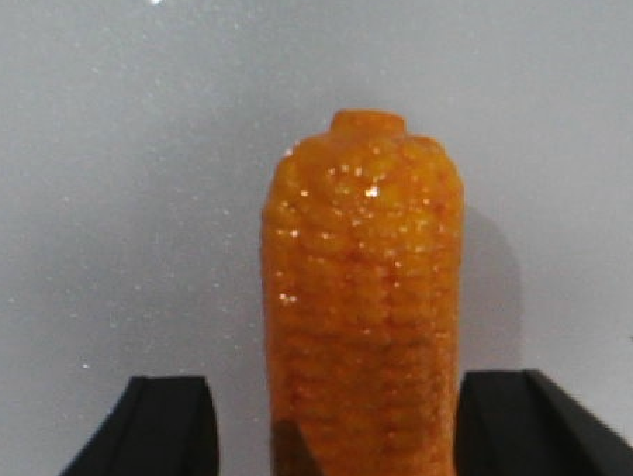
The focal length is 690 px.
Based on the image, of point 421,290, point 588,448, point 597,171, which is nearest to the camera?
point 588,448

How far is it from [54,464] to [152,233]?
0.070m

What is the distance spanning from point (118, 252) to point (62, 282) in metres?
0.018

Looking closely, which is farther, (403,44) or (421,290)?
(403,44)

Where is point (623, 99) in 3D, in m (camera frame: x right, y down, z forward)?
(0.078, -0.035, 0.178)

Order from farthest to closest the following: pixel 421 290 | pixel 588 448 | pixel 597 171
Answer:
pixel 597 171
pixel 421 290
pixel 588 448

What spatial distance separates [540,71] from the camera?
0.592ft

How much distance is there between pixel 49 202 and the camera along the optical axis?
0.647ft

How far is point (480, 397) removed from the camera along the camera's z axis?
10.6cm

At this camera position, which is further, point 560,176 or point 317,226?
point 560,176

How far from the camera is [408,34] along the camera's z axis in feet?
0.608

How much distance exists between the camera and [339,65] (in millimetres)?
187

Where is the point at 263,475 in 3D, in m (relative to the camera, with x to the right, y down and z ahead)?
(-0.014, 0.064, 0.186)

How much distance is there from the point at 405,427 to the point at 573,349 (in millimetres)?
61

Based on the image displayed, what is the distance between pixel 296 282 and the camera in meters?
0.143

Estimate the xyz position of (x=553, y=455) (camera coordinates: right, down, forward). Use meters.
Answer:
(0.032, 0.029, 0.093)

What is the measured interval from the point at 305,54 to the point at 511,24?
0.179 feet

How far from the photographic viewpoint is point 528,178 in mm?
180

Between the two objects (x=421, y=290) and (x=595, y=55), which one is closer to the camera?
(x=421, y=290)

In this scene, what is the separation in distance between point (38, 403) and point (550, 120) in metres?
0.159

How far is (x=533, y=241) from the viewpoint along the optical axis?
7.05 inches

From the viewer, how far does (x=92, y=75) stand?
197mm
